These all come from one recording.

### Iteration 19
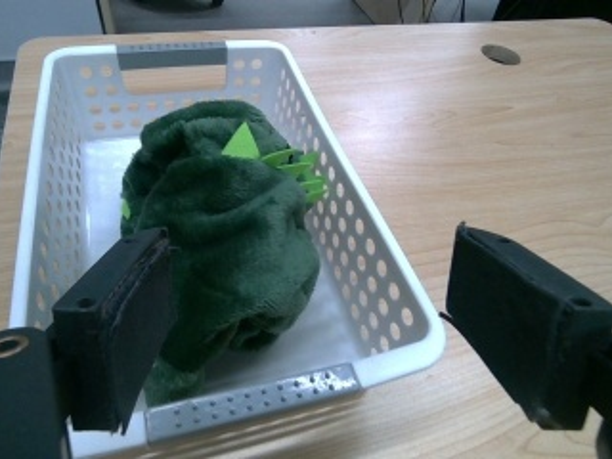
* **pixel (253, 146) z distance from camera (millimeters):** 192
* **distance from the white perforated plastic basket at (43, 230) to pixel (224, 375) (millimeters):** 121

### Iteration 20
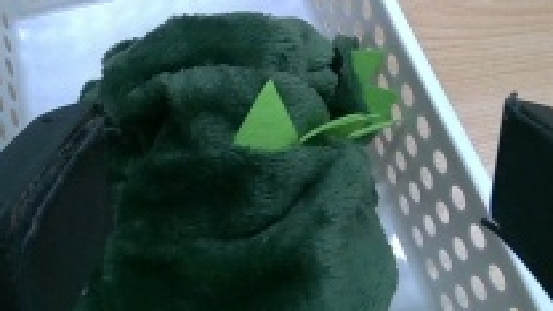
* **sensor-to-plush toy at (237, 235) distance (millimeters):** 162

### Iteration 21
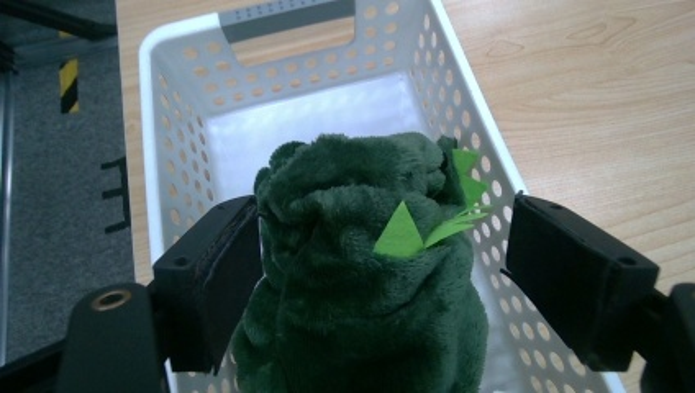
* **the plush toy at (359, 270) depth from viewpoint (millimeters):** 125
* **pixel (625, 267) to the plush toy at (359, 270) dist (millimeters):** 78
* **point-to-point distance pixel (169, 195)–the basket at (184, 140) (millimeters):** 50

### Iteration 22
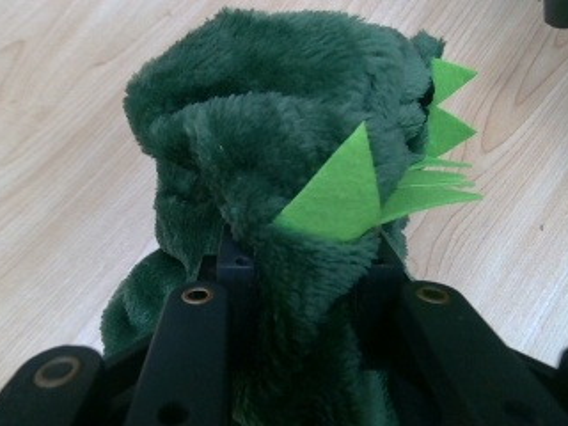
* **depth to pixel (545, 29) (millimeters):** 258
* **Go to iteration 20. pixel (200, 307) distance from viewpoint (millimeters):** 162
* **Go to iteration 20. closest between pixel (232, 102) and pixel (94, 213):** pixel (94, 213)
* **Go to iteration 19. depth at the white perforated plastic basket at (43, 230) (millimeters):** 191
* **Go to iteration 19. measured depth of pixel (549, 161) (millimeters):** 407
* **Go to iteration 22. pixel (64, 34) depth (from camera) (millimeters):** 235
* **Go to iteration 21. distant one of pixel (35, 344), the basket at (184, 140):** pixel (35, 344)
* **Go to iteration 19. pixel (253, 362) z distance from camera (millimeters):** 234
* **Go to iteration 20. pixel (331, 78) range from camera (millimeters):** 210
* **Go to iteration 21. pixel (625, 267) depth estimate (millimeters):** 64
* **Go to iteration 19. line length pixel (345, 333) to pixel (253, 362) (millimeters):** 58
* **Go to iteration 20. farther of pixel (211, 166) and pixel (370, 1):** pixel (370, 1)
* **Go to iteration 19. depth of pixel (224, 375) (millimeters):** 227
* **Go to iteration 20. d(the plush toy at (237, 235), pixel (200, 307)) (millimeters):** 22
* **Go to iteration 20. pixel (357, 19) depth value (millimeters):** 247
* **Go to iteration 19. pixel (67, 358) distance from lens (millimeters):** 63
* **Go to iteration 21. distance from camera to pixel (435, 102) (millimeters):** 229
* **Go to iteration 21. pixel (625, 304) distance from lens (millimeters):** 67
